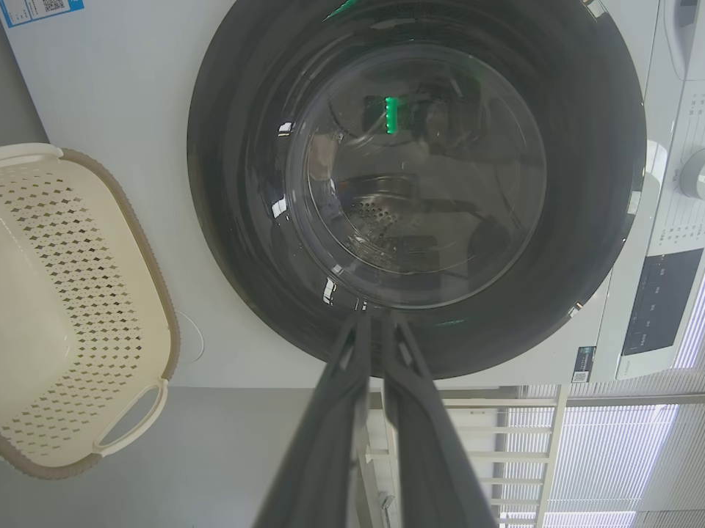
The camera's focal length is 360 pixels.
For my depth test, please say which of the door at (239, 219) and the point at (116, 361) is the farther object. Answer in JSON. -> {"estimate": "point at (116, 361)"}
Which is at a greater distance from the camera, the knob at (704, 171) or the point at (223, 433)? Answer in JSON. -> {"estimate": "point at (223, 433)"}
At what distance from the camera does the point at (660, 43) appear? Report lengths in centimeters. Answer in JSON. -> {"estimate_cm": 31.7}
